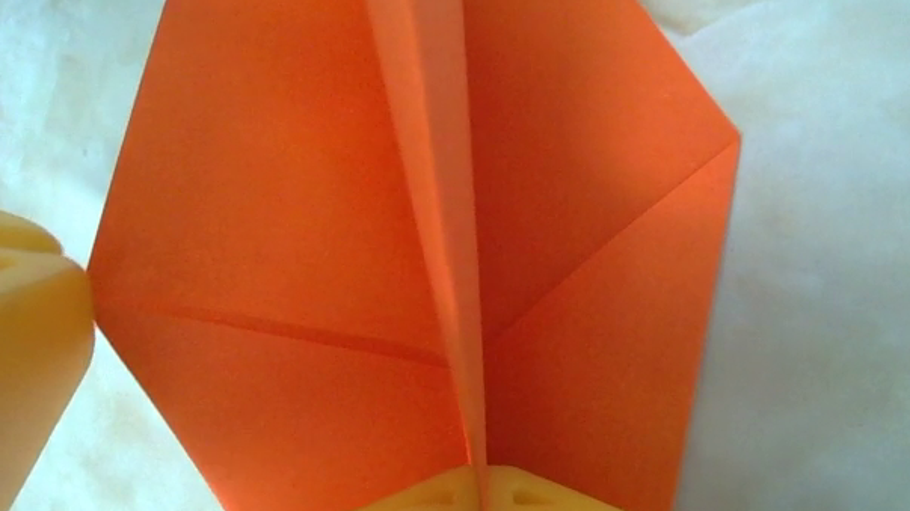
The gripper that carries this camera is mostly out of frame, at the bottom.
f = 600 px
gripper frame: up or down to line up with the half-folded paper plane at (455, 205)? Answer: up
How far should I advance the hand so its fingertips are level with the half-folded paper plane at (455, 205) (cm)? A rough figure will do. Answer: 2 cm
